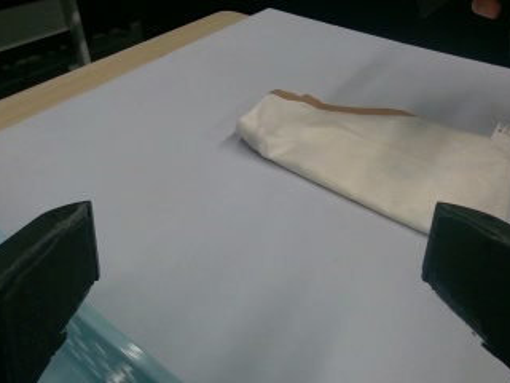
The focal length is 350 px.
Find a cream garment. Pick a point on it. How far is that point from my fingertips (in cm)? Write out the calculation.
Where the fingertips would meet: at (259, 214), depth ≈ 11.4 cm
Cream garment: at (392, 160), depth ≈ 31.9 cm
Forward = object depth - fingertip depth = 31.9 - 11.4 = 20.5 cm
Right of the fingertips ≈ 14.2 cm
Down from the fingertips ≈ -3.6 cm
Distance = sqrt(forward^2 + right^2 + down^2) = sqrt(20.5^2 + 14.2^2 + (-3.6)^2) = 25.2 cm
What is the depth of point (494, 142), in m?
0.319
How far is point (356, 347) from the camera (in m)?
0.204
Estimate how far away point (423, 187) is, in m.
0.296
